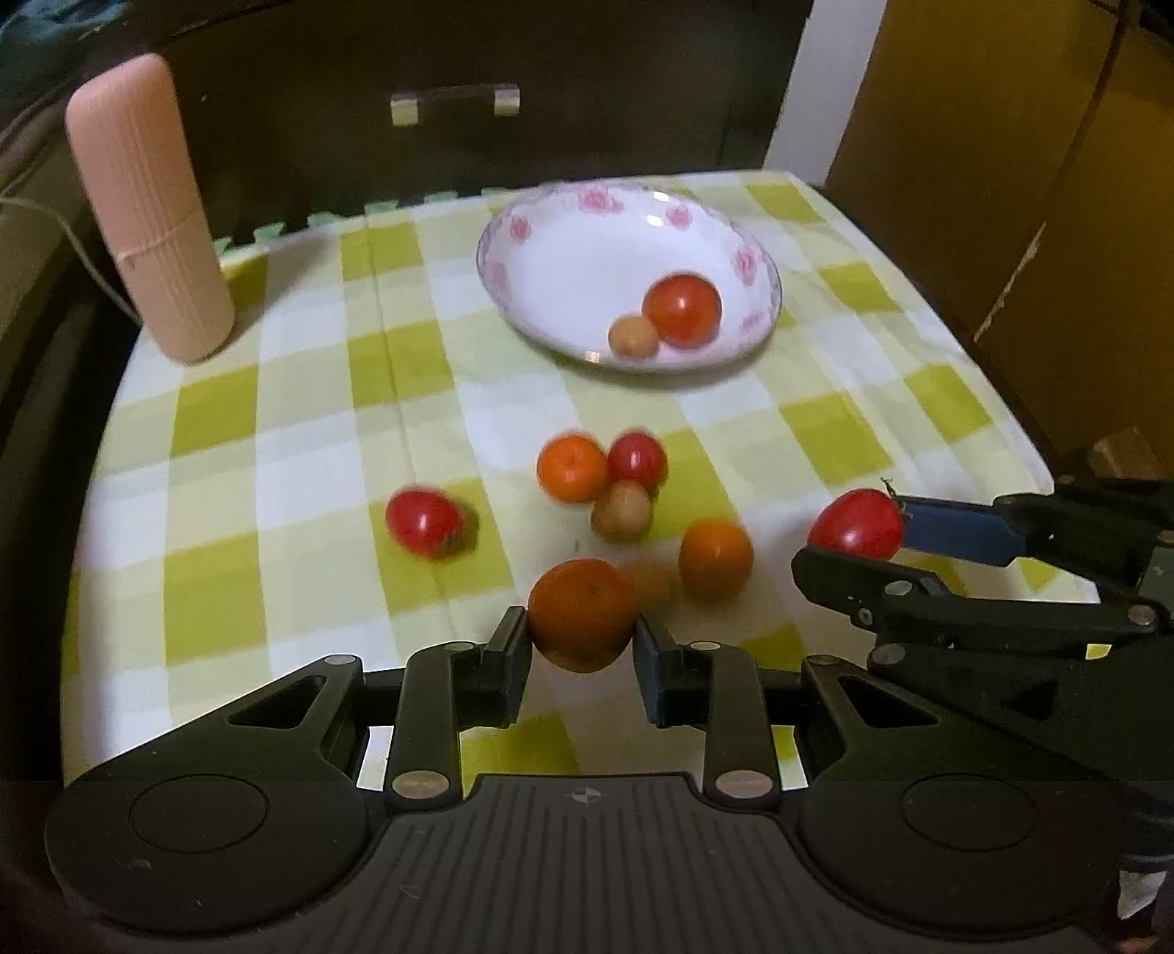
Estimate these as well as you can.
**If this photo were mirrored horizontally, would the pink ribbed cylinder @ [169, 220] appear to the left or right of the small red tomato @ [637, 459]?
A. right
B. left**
A.

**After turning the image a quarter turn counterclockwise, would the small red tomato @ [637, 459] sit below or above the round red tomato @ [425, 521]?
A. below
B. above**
B.

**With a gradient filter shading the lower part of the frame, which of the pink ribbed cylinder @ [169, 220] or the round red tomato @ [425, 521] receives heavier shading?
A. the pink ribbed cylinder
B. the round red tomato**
B.

